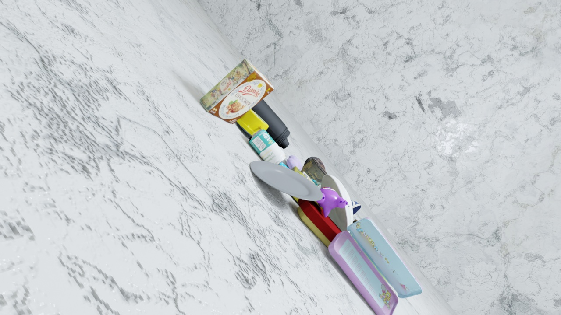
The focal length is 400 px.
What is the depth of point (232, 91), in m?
0.952
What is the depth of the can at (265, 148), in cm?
105.5
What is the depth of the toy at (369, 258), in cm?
107.0
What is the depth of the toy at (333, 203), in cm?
97.1
